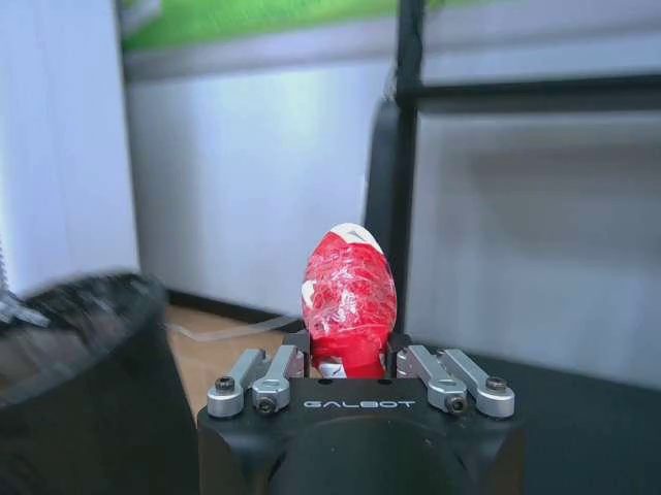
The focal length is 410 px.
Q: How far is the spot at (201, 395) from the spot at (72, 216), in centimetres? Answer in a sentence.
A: The distance from the spot at (201, 395) to the spot at (72, 216) is 45.3 centimeters.
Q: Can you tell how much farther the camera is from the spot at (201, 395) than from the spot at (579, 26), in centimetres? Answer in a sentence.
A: Compared with the spot at (579, 26), the spot at (201, 395) is farther from the lens by 15.1 centimeters.
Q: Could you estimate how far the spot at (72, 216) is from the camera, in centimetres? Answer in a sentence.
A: From the lens, the spot at (72, 216) is about 81.1 centimeters away.
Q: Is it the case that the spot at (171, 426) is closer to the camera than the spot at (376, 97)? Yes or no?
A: Yes.
